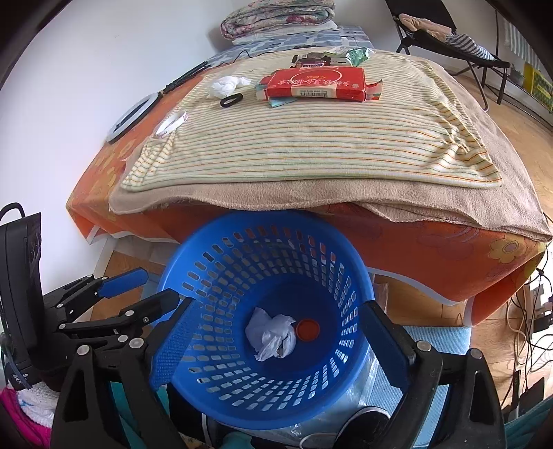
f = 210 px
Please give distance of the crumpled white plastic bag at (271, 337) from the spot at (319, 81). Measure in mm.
430 mm

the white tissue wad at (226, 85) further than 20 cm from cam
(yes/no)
Yes

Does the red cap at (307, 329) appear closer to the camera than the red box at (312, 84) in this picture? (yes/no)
No

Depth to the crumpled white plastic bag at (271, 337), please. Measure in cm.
37.4 cm

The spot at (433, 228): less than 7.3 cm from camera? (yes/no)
No

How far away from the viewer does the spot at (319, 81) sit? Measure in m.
0.223 m

